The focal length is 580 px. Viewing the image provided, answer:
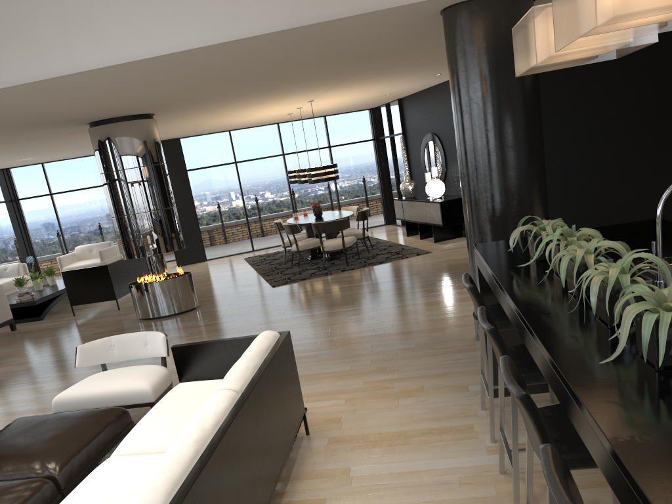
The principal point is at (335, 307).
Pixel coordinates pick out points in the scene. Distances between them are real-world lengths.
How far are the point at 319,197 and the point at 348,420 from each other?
33.4ft

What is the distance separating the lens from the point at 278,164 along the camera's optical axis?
43.4 feet

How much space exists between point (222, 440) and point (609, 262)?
1.64m

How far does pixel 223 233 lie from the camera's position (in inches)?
521

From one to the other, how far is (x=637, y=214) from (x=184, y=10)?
22.2 ft

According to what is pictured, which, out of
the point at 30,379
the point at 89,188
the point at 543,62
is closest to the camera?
the point at 543,62

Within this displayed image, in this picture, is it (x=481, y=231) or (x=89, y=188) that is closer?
(x=481, y=231)

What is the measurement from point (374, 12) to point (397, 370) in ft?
9.01

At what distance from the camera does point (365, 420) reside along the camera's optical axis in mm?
4005

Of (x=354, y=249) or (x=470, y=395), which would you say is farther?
(x=354, y=249)

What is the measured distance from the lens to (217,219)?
13142mm

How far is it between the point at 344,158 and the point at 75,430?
11.1m

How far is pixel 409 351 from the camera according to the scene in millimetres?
5213

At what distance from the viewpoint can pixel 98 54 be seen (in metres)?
4.47

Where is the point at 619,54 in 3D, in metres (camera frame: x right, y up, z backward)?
(1.53, 1.37, -3.13)

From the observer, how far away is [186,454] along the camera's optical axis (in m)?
2.19

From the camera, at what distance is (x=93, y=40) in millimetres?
4450

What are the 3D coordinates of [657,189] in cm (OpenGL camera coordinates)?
(452, 165, -814)

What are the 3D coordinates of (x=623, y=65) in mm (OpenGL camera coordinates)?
(3850, 3248, -7768)

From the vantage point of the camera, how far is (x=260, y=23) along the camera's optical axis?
14.0 ft

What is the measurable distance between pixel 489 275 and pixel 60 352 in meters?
5.96

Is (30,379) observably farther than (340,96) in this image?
No

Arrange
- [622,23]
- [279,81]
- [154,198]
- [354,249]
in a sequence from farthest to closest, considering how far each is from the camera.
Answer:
1. [354,249]
2. [154,198]
3. [279,81]
4. [622,23]
